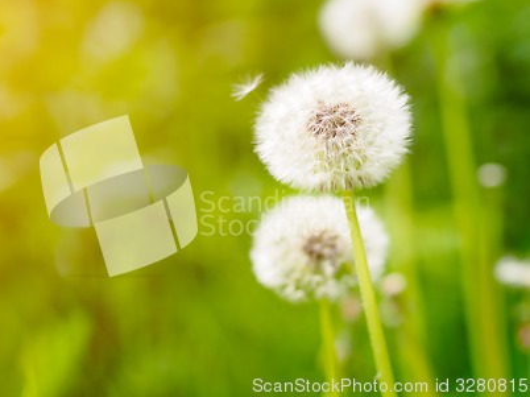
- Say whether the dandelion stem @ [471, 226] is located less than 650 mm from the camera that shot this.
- Yes
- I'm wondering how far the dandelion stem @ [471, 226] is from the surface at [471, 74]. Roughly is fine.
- 64 mm
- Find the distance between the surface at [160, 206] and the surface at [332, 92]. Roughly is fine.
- 115 mm
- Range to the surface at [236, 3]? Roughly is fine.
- 467 mm
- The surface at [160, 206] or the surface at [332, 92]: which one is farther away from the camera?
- The surface at [160, 206]
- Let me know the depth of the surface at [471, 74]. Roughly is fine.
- 470 mm
